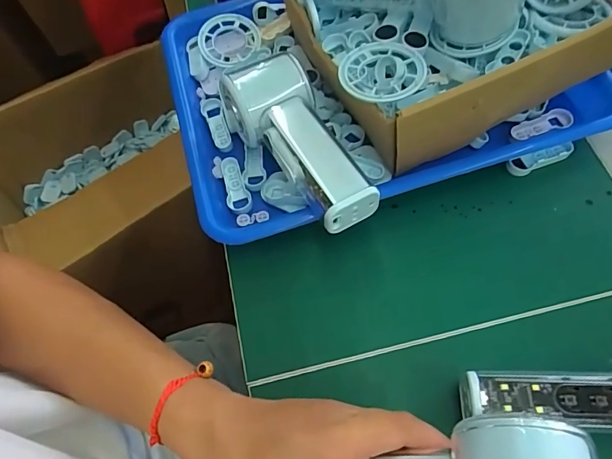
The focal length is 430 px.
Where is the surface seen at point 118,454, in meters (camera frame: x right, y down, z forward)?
(-0.129, 0.154, 0.296)

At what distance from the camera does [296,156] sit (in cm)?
29.7

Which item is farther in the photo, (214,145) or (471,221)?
(214,145)

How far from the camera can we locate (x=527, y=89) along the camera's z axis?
0.289m

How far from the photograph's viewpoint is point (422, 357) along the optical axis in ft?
0.939

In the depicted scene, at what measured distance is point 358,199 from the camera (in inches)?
10.79

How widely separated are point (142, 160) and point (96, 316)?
434mm

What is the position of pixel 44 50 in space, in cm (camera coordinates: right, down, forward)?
(-77.0, -52.6, 127.4)

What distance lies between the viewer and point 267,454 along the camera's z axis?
0.205 meters

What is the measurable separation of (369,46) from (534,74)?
0.355 ft

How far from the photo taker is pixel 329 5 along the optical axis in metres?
0.338

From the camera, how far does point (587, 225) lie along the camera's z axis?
31.2cm

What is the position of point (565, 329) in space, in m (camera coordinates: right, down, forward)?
(0.168, 0.065, 0.281)

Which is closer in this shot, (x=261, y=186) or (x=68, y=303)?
(x=68, y=303)

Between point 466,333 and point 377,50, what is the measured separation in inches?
7.96

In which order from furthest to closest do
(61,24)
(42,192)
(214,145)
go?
1. (61,24)
2. (42,192)
3. (214,145)

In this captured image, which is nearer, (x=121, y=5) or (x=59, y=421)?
(x=59, y=421)

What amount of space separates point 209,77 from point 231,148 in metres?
0.089

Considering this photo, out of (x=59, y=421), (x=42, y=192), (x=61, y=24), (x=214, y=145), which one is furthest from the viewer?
(x=61, y=24)

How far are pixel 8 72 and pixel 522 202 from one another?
1.457 metres

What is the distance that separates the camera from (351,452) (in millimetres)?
207

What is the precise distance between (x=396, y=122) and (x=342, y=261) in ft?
0.349

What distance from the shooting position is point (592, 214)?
1.033ft
